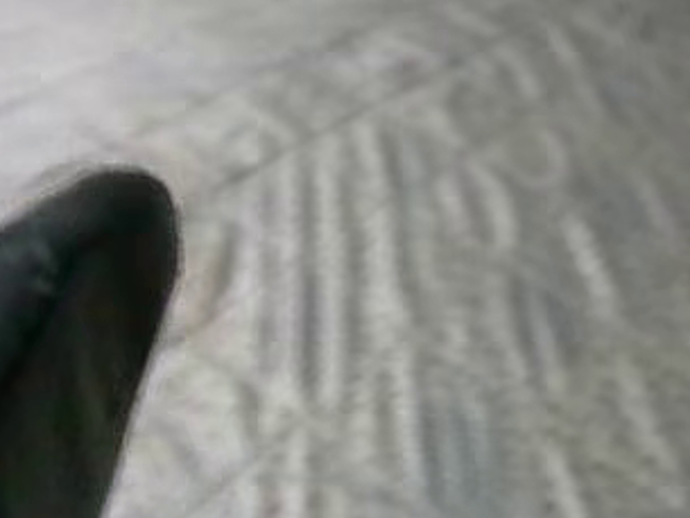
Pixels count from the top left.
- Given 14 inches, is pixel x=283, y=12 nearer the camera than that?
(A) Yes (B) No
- (B) No
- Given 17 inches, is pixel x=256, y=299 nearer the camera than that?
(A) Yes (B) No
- (B) No
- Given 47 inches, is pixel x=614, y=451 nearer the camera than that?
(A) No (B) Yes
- (B) Yes
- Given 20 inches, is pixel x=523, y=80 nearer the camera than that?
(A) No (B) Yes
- (A) No
